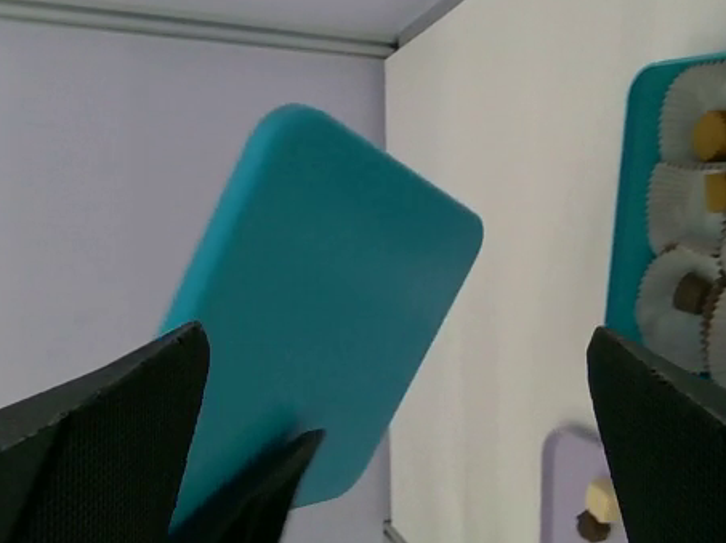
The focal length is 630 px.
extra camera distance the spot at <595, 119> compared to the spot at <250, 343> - 24cm
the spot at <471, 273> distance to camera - 68cm
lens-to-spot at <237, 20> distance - 85cm
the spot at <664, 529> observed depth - 10cm
